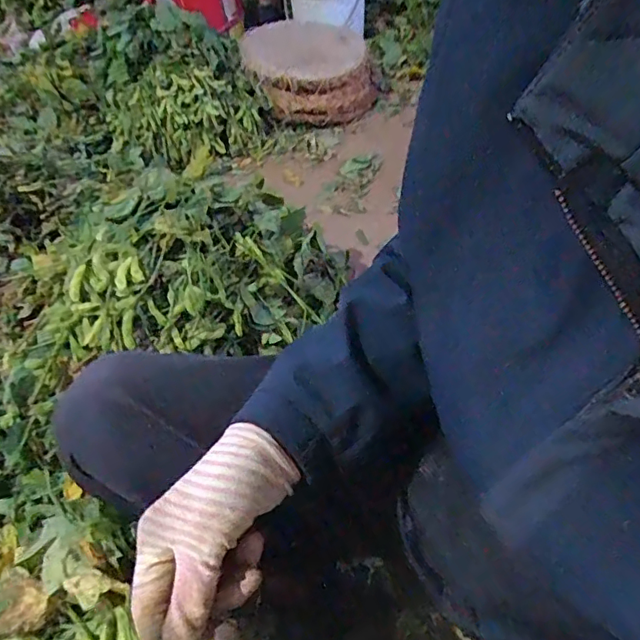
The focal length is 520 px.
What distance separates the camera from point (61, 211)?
1.20 meters

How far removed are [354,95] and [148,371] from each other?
139.0 centimetres

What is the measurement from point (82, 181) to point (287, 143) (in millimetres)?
579

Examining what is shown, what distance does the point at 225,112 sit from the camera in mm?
1469

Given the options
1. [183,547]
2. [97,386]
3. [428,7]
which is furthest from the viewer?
[428,7]

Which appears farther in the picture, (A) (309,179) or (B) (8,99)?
(B) (8,99)

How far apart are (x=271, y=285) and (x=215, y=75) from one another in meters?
0.90

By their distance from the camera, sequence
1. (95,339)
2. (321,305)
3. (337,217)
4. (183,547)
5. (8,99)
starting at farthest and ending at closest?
(8,99) → (337,217) → (321,305) → (95,339) → (183,547)

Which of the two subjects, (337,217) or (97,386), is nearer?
(97,386)

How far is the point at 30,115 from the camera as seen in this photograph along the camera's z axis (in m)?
1.63

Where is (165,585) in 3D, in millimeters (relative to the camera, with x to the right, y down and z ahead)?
(-96, 165, 325)

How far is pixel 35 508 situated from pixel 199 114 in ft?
3.52

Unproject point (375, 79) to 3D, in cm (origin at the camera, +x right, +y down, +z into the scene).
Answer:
(19.2, -83.0, 180.0)

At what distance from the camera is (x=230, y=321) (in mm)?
852

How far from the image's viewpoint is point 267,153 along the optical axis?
1.52 m

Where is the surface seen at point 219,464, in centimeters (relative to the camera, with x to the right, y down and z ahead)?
(-6.6, 9.5, 34.3)

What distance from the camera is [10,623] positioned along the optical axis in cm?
41.8

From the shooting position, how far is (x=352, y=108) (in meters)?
1.60

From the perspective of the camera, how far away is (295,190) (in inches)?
54.08

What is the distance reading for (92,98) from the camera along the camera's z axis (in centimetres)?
155.8

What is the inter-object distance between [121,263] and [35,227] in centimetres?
52.4

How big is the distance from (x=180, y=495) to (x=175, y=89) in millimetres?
1379
